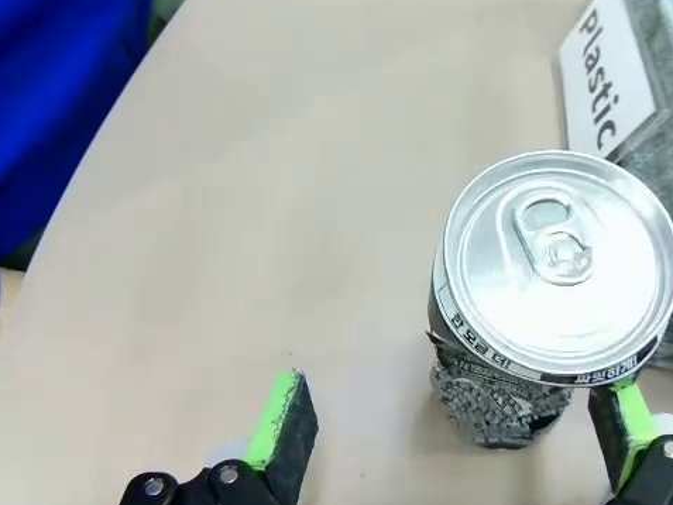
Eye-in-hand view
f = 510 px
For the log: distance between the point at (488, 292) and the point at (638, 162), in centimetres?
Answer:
Just about 14.5 centimetres.
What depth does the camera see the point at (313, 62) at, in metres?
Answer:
About 0.329 metres from the camera.
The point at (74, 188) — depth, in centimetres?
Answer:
The camera is 30.6 centimetres from the point at (74, 188).
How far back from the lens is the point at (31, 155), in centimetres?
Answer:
I'd estimate 32.6 centimetres.
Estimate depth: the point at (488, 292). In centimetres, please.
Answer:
Looks like 10.3 centimetres.
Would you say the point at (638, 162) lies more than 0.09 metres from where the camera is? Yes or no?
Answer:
Yes.
